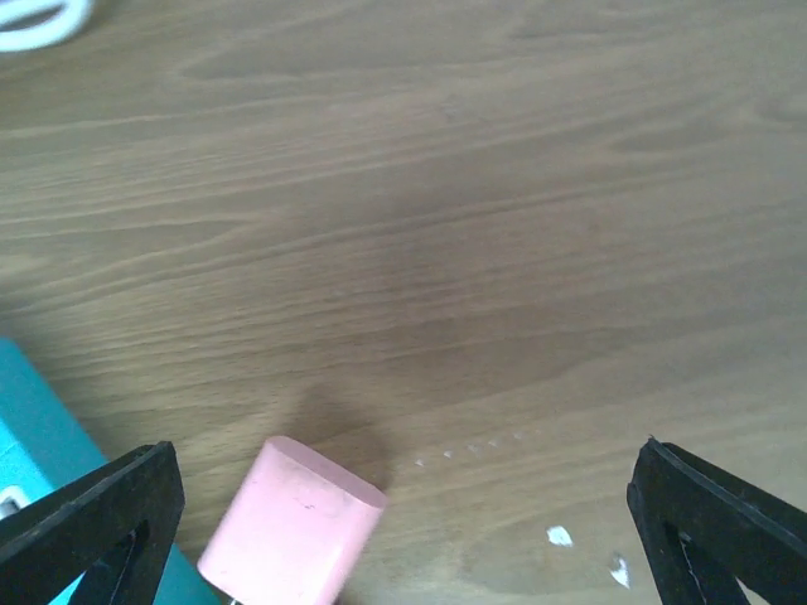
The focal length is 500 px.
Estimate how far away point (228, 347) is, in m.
0.182
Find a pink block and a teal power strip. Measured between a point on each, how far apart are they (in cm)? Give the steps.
Pink block: pixel (295, 528), depth ≈ 14.2 cm
Teal power strip: pixel (46, 448), depth ≈ 15.5 cm
Offset in the image plane ≈ 8.5 cm
Depth offset = 15.5 - 14.2 = 1.3 cm
Distance = √(offset in the image plane² + depth offset²) = √(8.5² + 1.3²) = 8.6 cm
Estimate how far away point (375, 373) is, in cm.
17.7
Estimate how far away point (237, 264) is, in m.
0.188
